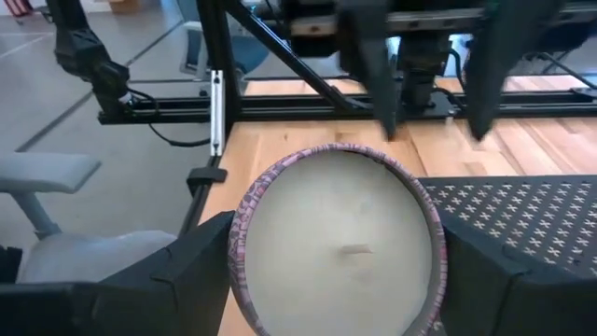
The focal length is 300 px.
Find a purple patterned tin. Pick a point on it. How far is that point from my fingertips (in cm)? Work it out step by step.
Where the fingertips would meet: pixel (327, 221), depth: about 10.9 cm
Purple patterned tin: pixel (339, 262), depth: about 8.3 cm
Ahead = object depth - fingertip depth = 8.3 - 10.9 = -2.6 cm
Right of the fingertips: about 0.1 cm
Down from the fingertips: about 0.7 cm
Straight-line distance = sqrt(ahead^2 + right^2 + down^2) = sqrt((-2.6)^2 + 0.1^2 + 0.7^2) = 2.7 cm
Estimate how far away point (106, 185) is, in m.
1.373
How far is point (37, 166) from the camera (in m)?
0.576
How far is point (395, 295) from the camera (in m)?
0.083
